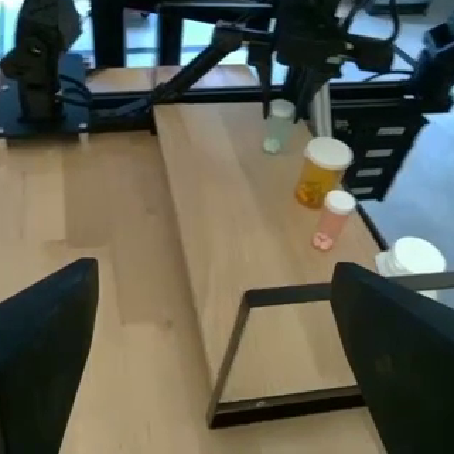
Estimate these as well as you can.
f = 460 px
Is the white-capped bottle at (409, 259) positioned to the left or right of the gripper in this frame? Right
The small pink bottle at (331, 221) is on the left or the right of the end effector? Right
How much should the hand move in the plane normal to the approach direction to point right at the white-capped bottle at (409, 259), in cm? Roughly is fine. Right: 17 cm; down: 10 cm
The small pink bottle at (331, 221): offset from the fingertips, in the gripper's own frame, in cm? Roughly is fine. Right: 14 cm; down: 11 cm; forward: 30 cm
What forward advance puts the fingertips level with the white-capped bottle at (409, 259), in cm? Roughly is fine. 21 cm
